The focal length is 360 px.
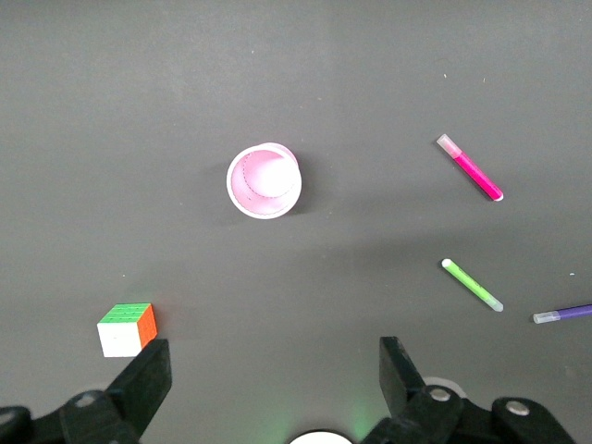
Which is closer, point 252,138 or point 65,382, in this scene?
point 252,138

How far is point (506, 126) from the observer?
0.505m

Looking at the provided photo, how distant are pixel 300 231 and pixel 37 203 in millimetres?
403

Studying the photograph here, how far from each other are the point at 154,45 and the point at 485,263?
581 mm

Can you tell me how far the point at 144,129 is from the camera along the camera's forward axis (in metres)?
0.509

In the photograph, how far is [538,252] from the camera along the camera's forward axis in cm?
56.1

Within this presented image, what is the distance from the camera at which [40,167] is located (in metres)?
0.526

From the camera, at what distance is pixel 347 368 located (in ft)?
2.051

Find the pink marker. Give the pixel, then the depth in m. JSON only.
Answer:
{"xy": [472, 166], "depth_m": 0.514}

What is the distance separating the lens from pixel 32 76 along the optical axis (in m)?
0.489

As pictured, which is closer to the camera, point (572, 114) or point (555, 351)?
point (572, 114)

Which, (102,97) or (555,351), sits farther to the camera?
(555,351)

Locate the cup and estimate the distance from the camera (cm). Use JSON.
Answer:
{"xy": [264, 181], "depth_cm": 52.6}

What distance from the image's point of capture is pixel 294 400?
64.7 centimetres

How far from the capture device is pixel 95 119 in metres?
0.506

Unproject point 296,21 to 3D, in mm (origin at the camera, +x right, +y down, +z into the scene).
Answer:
(-3, -268, 468)

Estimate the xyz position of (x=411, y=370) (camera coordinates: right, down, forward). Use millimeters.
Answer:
(38, 49, 120)

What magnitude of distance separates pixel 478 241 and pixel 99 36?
0.618m

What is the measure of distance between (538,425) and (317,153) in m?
0.456
